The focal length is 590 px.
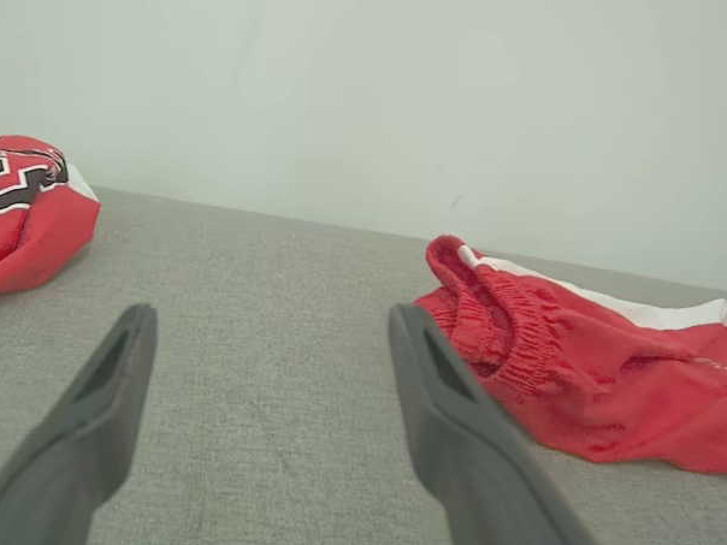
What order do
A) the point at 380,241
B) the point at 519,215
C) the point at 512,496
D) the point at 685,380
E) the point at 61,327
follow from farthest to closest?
1. the point at 519,215
2. the point at 380,241
3. the point at 685,380
4. the point at 61,327
5. the point at 512,496

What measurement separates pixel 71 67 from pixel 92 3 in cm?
6.2

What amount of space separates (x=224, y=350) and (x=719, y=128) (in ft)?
2.14

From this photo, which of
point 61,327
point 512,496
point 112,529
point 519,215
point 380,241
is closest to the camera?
point 512,496

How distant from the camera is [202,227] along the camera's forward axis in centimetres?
41.1

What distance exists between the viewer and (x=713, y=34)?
65.6cm

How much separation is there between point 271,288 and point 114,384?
275 mm

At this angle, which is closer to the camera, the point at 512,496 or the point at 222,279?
the point at 512,496

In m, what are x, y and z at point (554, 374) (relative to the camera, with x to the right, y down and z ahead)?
(0.082, 0.044, 0.273)

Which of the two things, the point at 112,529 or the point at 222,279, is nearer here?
the point at 112,529

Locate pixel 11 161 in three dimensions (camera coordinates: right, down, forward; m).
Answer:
(-0.197, -0.063, 0.304)

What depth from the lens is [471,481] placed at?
7.4cm

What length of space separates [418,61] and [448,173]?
126 millimetres

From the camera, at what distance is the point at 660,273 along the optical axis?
78.2 centimetres

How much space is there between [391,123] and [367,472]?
1.420ft

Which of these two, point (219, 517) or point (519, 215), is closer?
point (219, 517)

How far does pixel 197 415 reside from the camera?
249 mm

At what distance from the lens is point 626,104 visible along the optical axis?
2.188 feet

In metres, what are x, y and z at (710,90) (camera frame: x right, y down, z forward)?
(0.369, -0.196, 0.684)

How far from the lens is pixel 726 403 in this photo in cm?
33.3

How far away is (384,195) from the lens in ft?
2.13

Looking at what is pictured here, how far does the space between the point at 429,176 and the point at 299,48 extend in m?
0.20

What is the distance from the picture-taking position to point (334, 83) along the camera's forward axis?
1.904 ft
